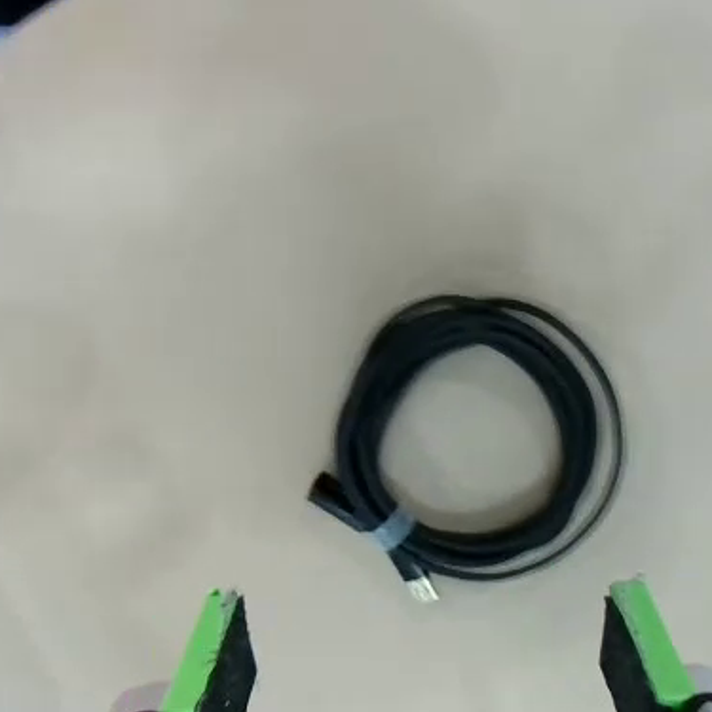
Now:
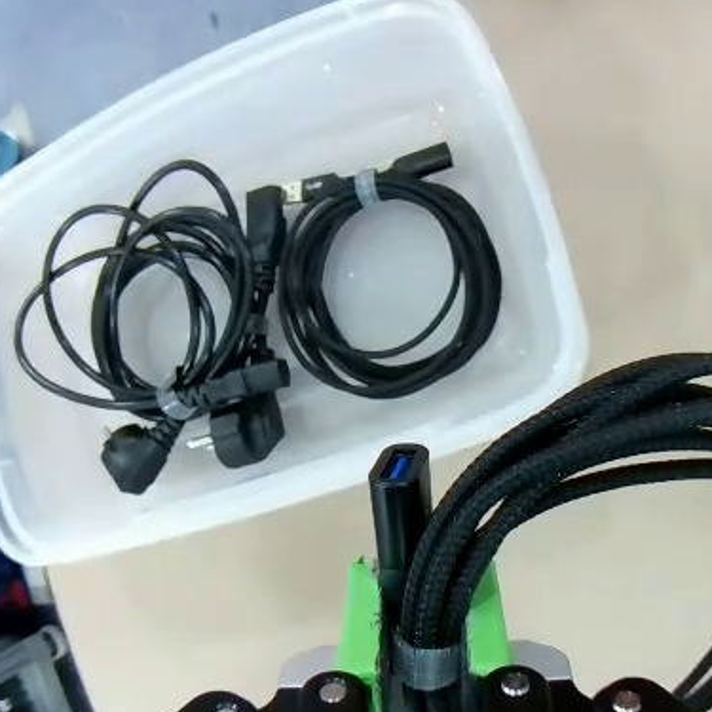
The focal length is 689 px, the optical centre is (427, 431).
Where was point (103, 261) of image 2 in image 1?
out of view
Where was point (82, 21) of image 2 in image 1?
out of view
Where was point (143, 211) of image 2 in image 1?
out of view
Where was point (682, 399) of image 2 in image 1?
moved
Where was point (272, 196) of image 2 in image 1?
out of view
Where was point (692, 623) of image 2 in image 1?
out of view
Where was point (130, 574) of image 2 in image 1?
out of view
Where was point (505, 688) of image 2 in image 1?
on the gripper
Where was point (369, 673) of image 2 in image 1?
on the gripper
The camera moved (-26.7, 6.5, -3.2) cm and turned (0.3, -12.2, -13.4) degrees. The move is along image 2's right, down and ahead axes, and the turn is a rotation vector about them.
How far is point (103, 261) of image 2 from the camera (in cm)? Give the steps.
Match in image 1: out of view, so can't triangulate
Estimated depth ≈ 40.4 cm
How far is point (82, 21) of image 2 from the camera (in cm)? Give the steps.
Match in image 1: out of view, so can't triangulate
Estimated depth ≈ 136.4 cm
